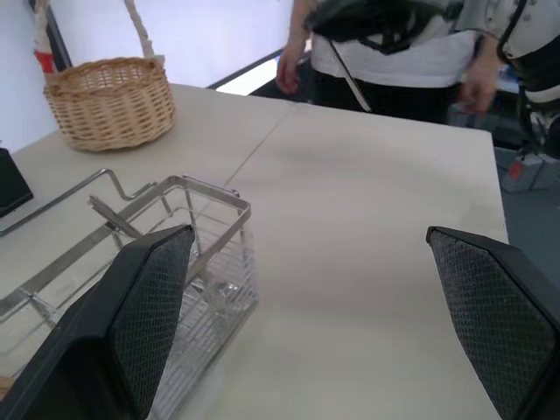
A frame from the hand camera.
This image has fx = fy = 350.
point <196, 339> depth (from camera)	304 millimeters
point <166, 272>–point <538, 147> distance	415 millimeters
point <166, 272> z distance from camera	81 millimeters
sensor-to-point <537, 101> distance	323 millimeters
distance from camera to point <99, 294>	63 millimeters
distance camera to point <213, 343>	318 millimeters
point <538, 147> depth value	358 millimeters
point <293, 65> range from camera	690 millimeters
